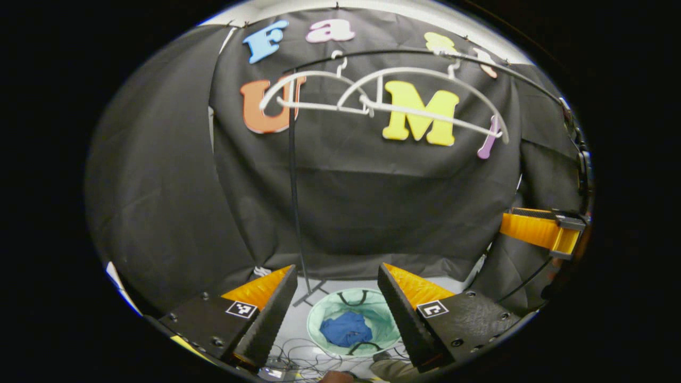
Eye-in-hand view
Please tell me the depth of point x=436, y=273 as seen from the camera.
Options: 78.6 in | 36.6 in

36.6 in

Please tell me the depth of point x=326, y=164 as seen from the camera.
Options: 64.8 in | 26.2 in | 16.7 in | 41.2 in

26.2 in

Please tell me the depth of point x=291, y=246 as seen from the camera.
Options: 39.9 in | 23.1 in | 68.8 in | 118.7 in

39.9 in

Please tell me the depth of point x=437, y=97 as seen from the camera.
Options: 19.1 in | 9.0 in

19.1 in

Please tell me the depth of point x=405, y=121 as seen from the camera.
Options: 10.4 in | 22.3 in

22.3 in

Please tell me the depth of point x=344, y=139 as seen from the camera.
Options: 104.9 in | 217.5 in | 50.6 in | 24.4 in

24.4 in

